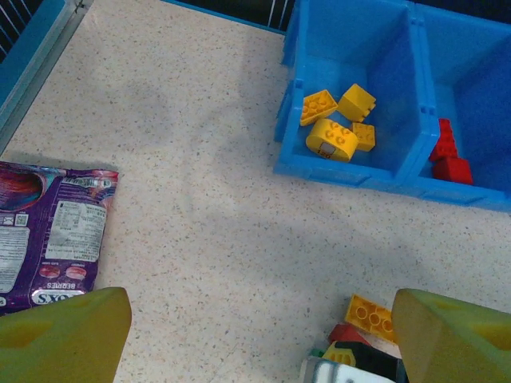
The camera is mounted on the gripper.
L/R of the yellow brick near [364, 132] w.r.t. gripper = Right
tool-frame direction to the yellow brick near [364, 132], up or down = Down
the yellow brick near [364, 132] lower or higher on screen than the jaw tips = Higher
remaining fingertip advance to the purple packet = 8.0 inches
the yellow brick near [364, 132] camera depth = 16.8 inches
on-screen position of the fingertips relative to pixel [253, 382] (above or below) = Above
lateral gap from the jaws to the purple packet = Left by 8.3 inches
